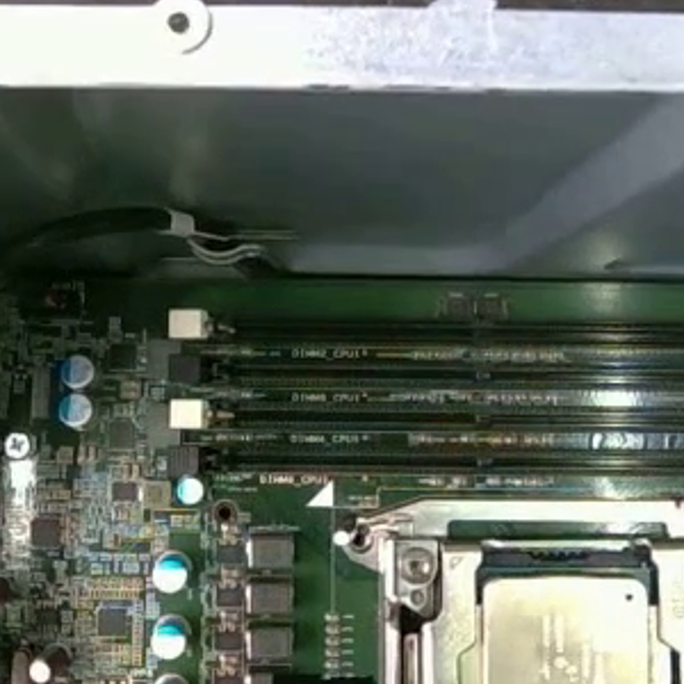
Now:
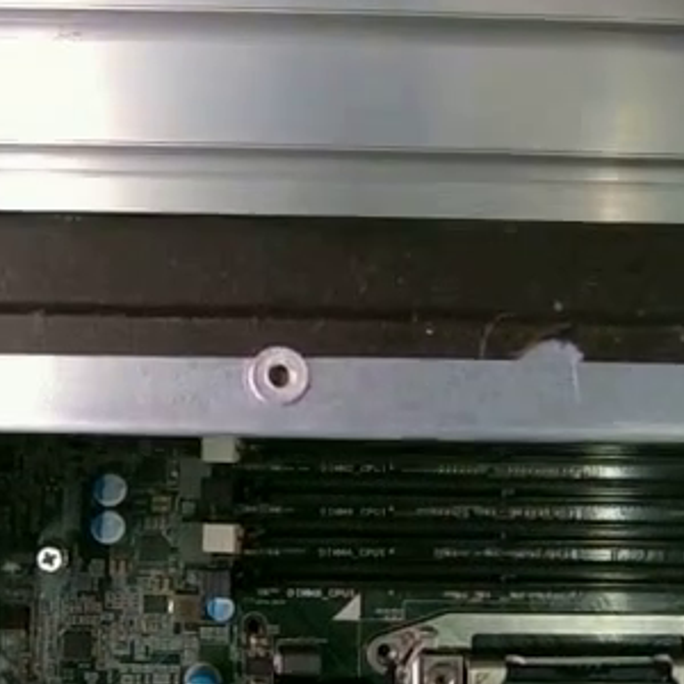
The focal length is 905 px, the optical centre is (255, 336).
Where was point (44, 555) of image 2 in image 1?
[11, 441]
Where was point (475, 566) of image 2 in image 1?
[451, 452]
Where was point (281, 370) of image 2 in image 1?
[181, 17]
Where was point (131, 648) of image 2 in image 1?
[100, 536]
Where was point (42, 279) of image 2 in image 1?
out of view
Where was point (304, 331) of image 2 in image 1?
out of view
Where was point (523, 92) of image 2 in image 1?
out of view
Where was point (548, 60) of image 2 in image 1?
out of view
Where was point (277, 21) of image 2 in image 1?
out of view
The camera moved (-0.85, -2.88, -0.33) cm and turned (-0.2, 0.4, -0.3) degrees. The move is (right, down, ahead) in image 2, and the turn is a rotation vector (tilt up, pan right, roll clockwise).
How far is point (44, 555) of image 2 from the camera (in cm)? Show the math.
Same point in image 1: (11, 441)
Lens distortion: small
Corrected for the turn = (11, 441) rotated by (0.2, -0.4, 0.3) degrees = (4, 437)
Shift in y = 437 − 555 = -118 px
Pixels from centre = 437 − 336 = 101 px
Depth = (focal length × move down − pixels from centre × move ahead) / shift = (905 × (-2.88) − 101 × (-0.33)) / (-118) = (-2606.4 − (-33.33)) / (-118) = -2573.07 / (-118) = 21.8 cm
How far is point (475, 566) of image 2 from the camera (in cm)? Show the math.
Same point in image 1: (451, 452)
Lens distortion: small
Corrected for the turn = (451, 452) rotated by (0.2, -0.4, 0.3) degrees = (444, 450)
Shift in y = 450 − 566 = -116 px
Pixels from centre = 450 − 336 = 114 px
Depth = (focal length × move down − pixels from centre × move ahead) / shift = (905 × (-2.88) − 114 × (-0.33)) / (-116) = (-2606.4 − (-37.62)) / (-116) = -2568.78 / (-116) = 22.1 cm
